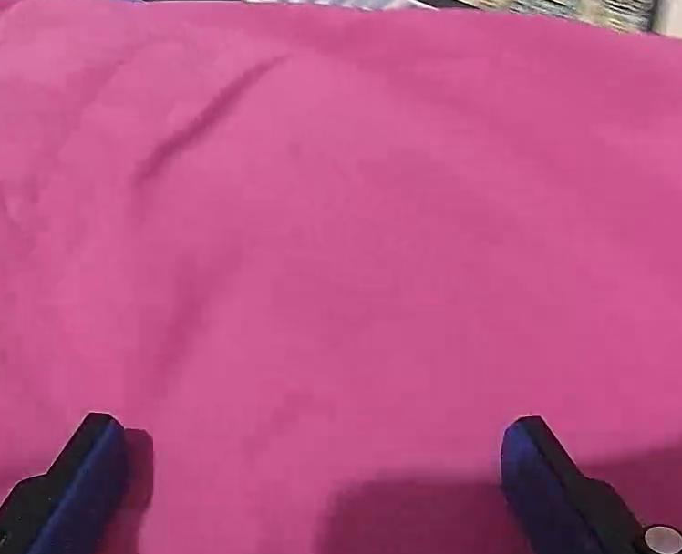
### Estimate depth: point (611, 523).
~76mm.

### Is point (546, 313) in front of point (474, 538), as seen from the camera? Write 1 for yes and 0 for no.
0

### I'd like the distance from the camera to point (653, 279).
~121mm.

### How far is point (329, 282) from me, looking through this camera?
~131mm.

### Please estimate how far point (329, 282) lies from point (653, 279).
~79mm.

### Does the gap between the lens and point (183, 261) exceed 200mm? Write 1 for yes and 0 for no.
0

